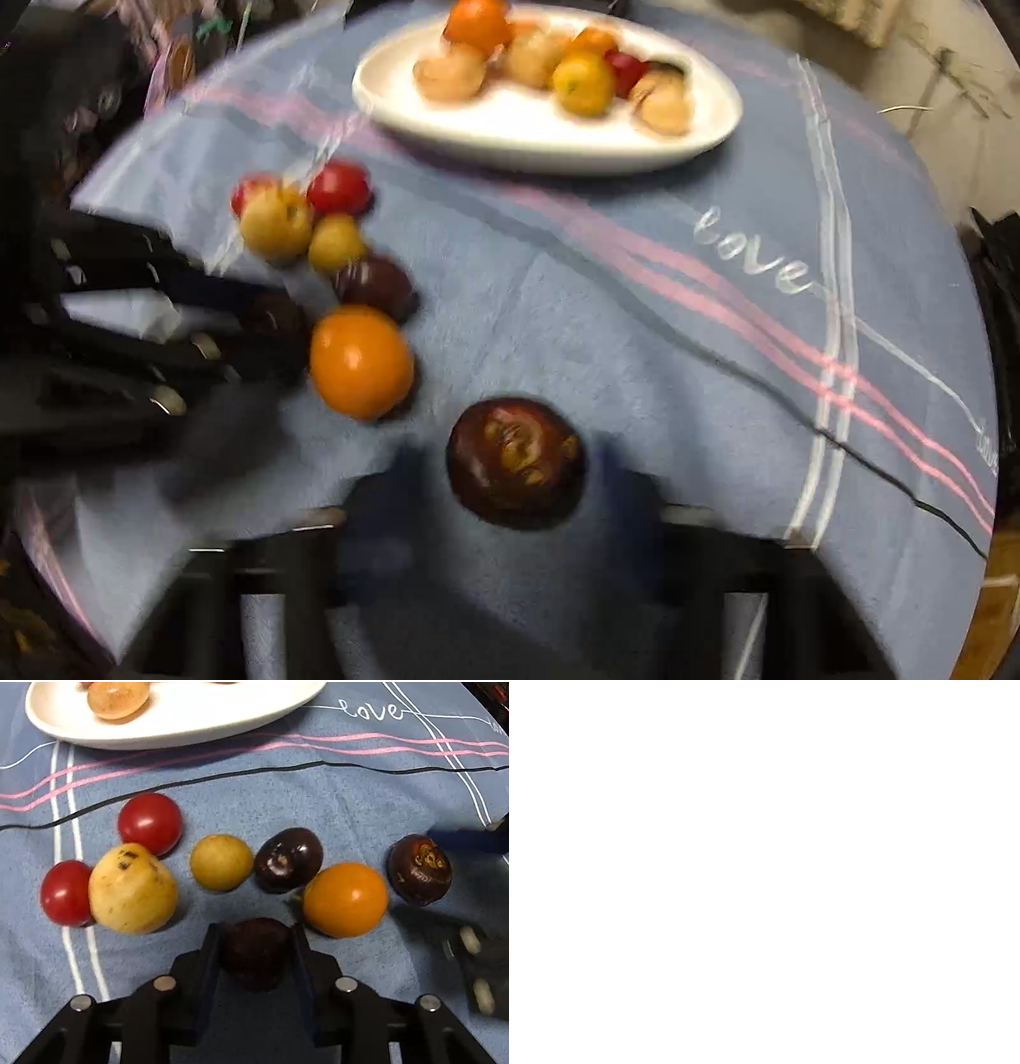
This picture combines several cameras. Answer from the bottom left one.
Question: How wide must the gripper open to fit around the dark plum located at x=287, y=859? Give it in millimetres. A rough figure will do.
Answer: 32 millimeters

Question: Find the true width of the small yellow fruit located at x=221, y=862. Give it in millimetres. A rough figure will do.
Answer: 29 millimeters

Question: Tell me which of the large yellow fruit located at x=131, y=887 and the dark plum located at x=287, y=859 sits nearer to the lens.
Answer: the large yellow fruit

